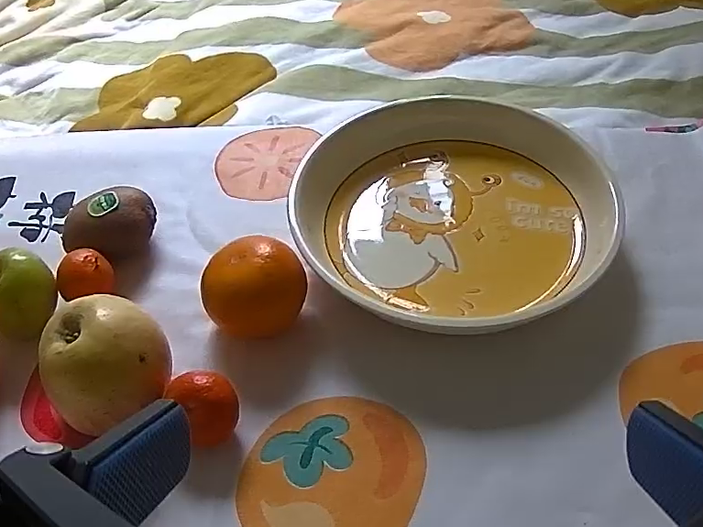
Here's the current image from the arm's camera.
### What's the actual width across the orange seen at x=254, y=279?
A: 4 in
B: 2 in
B: 2 in

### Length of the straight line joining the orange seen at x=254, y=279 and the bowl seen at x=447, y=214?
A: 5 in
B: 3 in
A: 5 in

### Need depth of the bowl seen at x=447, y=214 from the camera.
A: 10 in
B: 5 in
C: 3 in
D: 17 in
D: 17 in

